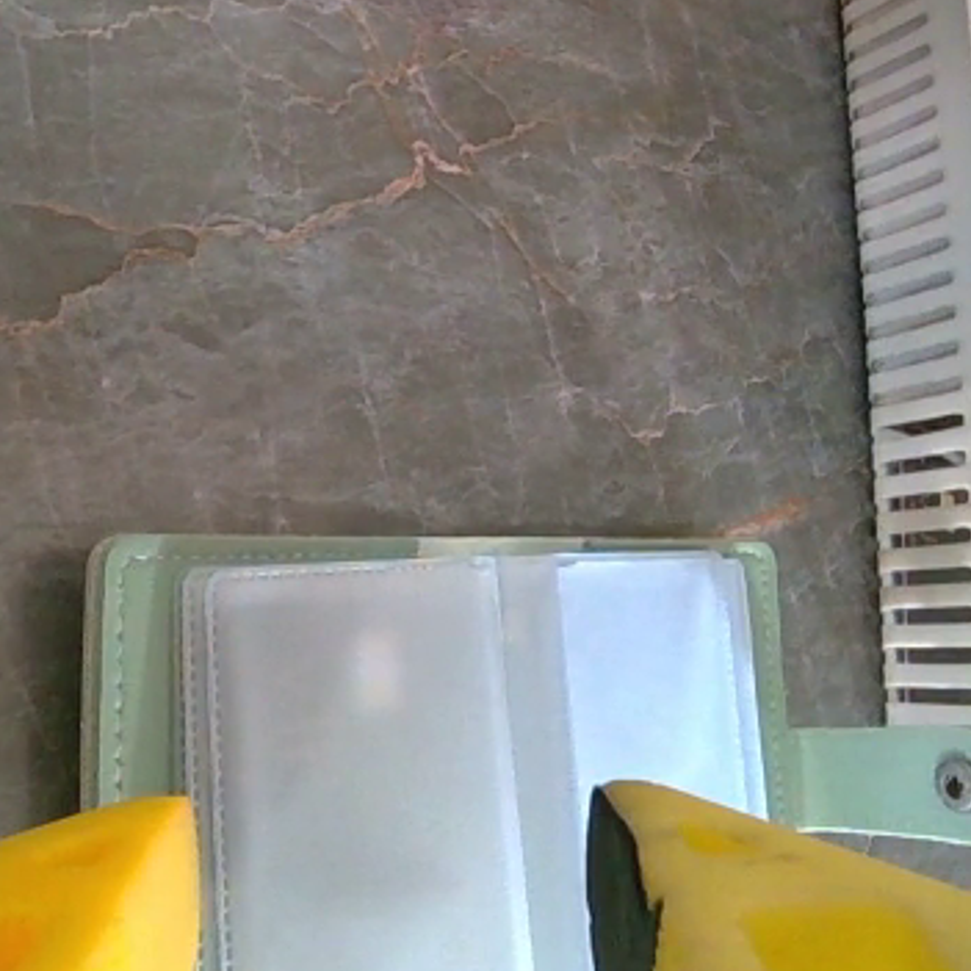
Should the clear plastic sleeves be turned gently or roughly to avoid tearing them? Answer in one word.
Gently
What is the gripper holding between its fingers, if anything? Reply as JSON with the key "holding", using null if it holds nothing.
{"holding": null}
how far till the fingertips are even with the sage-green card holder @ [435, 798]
The sage-green card holder @ [435, 798] is 5.0 cm ahead.
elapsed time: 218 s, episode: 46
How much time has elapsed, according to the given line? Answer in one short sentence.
The elapsed time is 218 seconds.
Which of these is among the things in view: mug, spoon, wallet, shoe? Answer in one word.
Wallet
